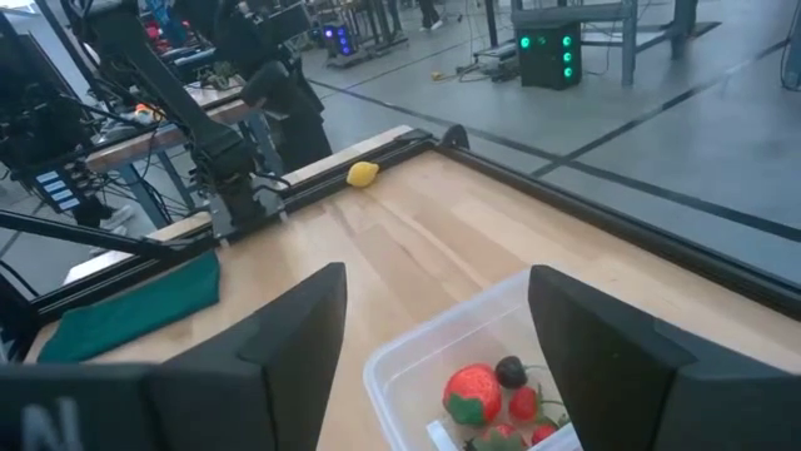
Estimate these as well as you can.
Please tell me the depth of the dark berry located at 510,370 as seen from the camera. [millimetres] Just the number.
335
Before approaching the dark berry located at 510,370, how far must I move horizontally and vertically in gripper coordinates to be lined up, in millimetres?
right by 81, down by 175
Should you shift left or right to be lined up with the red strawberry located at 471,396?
right
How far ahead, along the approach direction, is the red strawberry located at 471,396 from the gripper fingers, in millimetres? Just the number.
142
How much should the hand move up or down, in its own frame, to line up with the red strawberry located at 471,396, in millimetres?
down by 171
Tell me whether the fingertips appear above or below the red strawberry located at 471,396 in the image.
above
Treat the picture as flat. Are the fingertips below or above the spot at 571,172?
below
